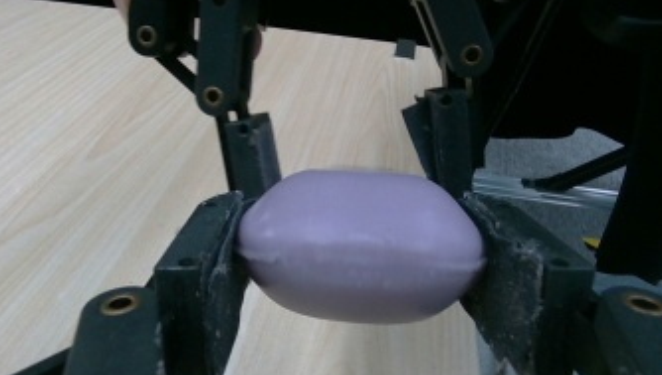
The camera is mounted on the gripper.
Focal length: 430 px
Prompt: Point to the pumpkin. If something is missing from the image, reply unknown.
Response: unknown

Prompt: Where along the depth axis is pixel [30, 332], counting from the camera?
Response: 7.6 inches.

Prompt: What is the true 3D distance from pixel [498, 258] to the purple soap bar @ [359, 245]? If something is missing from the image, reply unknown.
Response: 1.0 inches.

